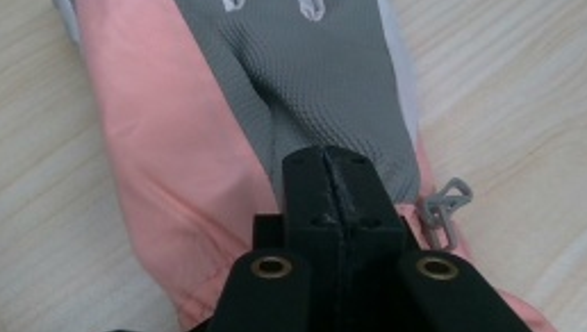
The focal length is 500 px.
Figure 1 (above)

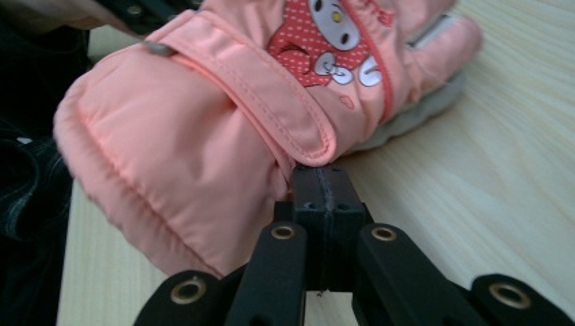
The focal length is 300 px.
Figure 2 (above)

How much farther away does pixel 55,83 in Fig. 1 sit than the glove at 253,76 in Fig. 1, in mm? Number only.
42
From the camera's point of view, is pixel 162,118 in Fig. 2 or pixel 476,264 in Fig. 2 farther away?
pixel 476,264 in Fig. 2
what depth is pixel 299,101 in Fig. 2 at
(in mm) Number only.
95
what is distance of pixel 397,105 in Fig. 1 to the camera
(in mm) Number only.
146
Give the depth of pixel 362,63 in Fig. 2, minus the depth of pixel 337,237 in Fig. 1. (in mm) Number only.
47
